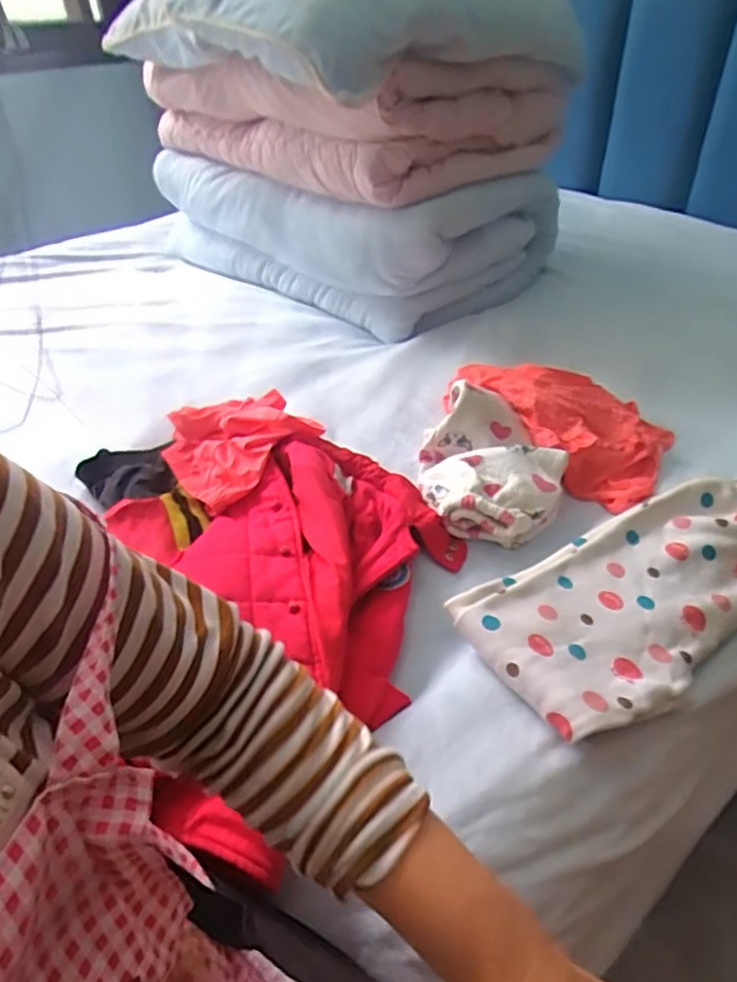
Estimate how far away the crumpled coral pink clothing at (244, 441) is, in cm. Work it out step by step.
Opposite edges: (177, 483), (283, 398)
Physical size: about 18.4 cm
Apparent size = sqrt((283 - 177)^2 + (483 - 398)^2) = 136 px
Focal length: about 610 px
Depth = focal length * physical size / apparent size = 610 * 18.4 / 136 = 82.5 cm
